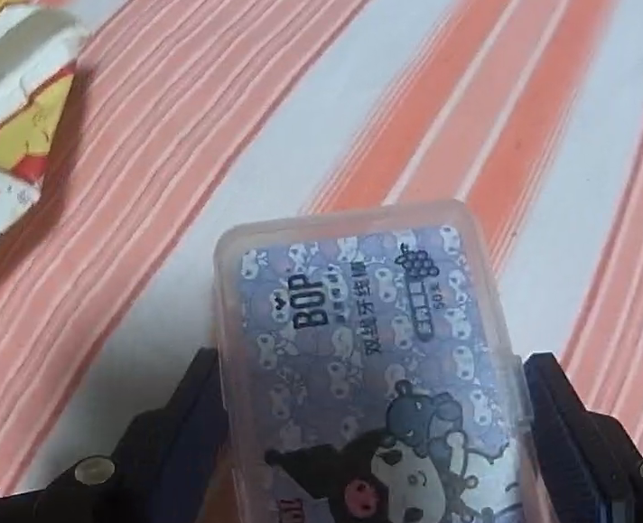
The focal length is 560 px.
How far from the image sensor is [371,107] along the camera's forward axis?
0.167 meters

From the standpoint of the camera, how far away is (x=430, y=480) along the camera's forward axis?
0.095 metres

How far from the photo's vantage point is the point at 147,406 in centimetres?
13.8

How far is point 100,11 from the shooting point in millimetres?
192

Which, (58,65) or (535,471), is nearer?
(535,471)

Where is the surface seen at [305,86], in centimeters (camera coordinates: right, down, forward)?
(-0.6, -5.6, 17.2)

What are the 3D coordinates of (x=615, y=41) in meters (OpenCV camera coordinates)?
(0.108, -0.080, 0.173)

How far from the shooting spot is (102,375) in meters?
0.142

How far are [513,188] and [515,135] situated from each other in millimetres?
19

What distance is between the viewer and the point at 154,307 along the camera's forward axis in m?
0.148

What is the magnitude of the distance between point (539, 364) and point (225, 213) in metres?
0.095

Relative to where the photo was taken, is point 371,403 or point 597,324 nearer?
point 371,403

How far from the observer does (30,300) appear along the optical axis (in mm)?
151

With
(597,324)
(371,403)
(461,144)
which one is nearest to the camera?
(371,403)

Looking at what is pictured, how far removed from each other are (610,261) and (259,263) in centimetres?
10.0

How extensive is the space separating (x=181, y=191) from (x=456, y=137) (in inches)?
3.31

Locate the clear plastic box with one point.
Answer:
(379, 416)

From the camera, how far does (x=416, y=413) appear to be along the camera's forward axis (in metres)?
0.100
